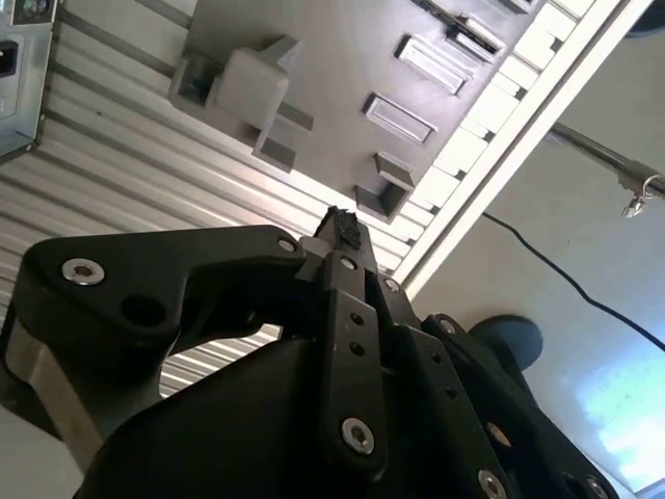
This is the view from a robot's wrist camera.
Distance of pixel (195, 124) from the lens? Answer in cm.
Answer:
about 34.2cm
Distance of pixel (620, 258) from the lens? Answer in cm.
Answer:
about 135.3cm
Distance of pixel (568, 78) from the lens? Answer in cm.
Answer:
about 31.9cm
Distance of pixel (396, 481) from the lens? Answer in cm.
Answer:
about 6.6cm
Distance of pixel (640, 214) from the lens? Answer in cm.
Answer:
about 126.5cm
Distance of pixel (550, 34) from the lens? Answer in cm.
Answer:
about 30.5cm
